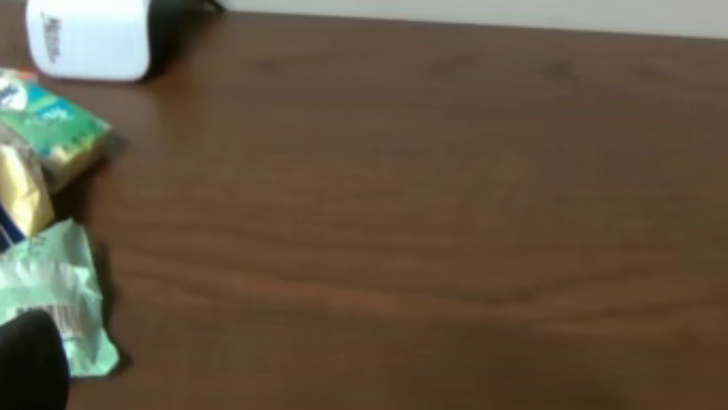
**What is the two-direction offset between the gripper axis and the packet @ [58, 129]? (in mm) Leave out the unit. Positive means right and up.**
[-196, -98]

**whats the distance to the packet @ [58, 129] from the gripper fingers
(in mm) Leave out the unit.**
355

